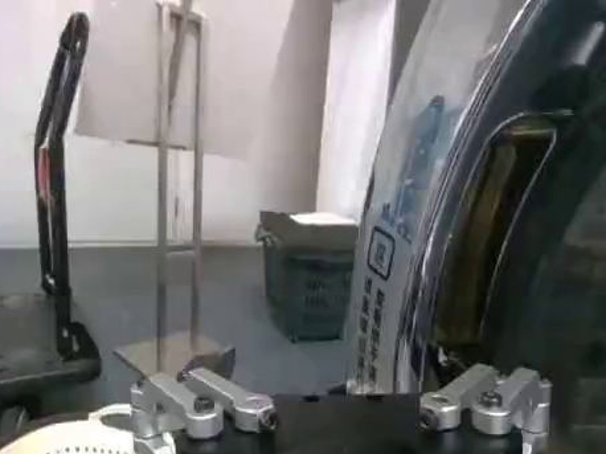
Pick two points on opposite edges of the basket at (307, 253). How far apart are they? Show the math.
Actual span: about 40.9 cm
Edges: (293, 340), (307, 225)
Span in pixels = sqrt((307 - 293)^2 + (340 - 225)^2) = 116 px
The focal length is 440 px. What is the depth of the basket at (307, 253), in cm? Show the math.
Depth = focal length * actual span / span in pixels = 440 * 40.9 / 116 = 155.1 cm
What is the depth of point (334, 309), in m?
1.551
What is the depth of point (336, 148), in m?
1.859
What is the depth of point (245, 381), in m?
1.283
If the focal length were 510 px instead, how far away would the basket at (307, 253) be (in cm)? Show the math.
Depth = focal length * actual span / span in pixels = 510 * 40.9 / 116 = 179.8 cm
